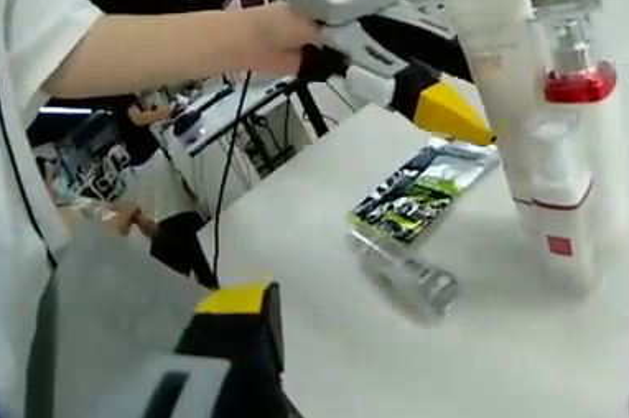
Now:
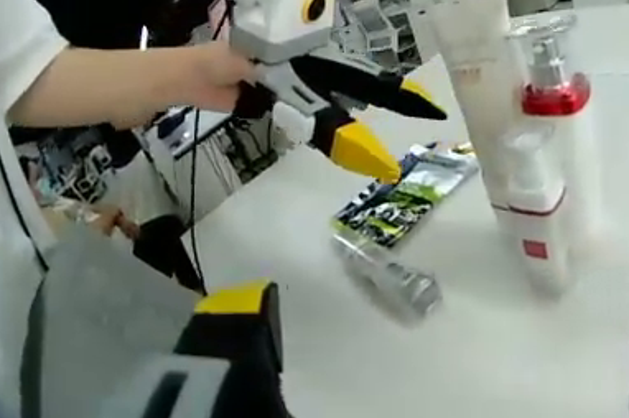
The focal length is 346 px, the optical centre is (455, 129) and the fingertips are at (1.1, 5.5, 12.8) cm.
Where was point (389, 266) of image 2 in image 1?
[407, 263]
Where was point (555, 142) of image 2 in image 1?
[581, 130]
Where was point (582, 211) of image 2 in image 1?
[607, 204]
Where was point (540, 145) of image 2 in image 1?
[566, 134]
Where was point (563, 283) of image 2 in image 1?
[589, 282]
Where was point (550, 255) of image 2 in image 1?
[575, 252]
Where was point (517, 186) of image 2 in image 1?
[542, 179]
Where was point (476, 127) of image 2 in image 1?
[498, 117]
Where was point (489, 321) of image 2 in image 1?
[510, 320]
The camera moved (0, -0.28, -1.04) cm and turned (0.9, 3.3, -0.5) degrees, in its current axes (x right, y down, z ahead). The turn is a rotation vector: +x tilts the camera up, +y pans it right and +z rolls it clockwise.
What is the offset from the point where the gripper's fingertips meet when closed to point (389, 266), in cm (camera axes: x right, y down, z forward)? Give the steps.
Match in image 1: (407, 263)
Lens distortion: small
With the camera's turn undone = (407, 263) rotated by (-0.9, -3.3, 0.5) degrees = (385, 270)
Parallax in x = 385 − 389 = -4 px, too small to triangulate
Depth by eye ≈ 24.2 cm
Right of the camera ≈ -4.9 cm
Down from the camera ≈ 10.3 cm
Offset = (right, down, depth) − fingertips = (-4.9, 10.3, 24.2) − (1.1, 5.5, 12.8) = (-6.0, 4.8, 11.4) cm
Is that point where the fingertips would close? no
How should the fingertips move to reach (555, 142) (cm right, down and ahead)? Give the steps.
Match in image 1: (581, 130)
Lens distortion: small
With the camera's turn undone = (581, 130) rotated by (-0.9, -3.3, 0.5) degrees = (559, 136)
Parallax in y = 136 − 142 = -6 px, too small to triangulate
Depth by eye ≈ 17.9 cm
Right of the camera ≈ 5.4 cm
Down from the camera ≈ 0.7 cm
Offset = (right, down, depth) − fingertips = (5.4, 0.7, 17.9) − (1.1, 5.5, 12.8) = (4.3, -4.8, 5.1) cm
Is that point where the fingertips would close? no
